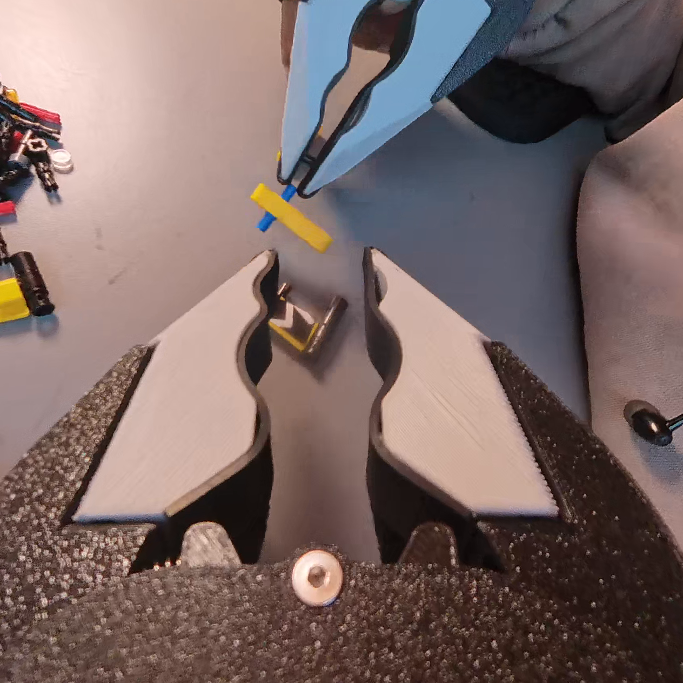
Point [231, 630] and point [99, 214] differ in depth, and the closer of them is point [231, 630].
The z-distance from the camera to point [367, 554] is 16.4 cm.
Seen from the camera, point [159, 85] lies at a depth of 21.2 cm.
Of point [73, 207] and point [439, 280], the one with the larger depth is point [439, 280].
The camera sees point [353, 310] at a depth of 20.1 cm.
